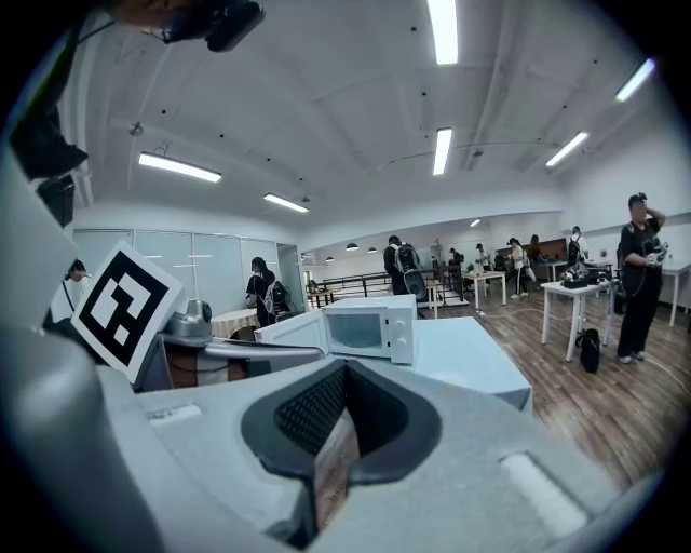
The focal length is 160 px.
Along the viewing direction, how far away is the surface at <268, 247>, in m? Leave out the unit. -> 4.29
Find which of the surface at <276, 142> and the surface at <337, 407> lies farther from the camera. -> surface at <276, 142>
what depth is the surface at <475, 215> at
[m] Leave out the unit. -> 3.39
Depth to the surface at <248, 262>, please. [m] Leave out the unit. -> 3.66
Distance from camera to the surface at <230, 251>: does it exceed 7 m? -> no
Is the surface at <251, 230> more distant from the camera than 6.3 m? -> no
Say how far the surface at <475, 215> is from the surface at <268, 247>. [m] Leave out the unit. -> 5.62
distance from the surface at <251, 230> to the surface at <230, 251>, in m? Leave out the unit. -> 0.89
